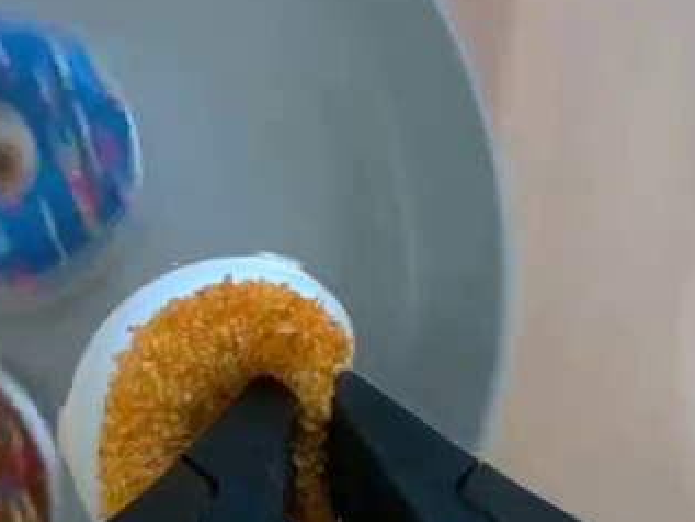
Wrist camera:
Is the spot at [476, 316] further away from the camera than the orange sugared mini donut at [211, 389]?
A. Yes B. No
A.
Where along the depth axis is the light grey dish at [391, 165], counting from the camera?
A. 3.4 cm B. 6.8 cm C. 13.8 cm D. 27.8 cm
C.
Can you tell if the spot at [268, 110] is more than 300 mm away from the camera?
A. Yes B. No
B.
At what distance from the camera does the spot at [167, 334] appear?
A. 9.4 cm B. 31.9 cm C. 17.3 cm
A.
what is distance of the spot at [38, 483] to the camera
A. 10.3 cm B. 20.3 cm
A.
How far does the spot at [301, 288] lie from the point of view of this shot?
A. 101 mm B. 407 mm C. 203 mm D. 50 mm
A.
